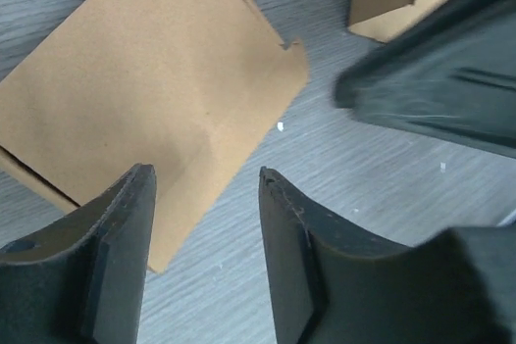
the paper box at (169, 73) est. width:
13.3 cm.
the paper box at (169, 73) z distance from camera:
17.4 cm.
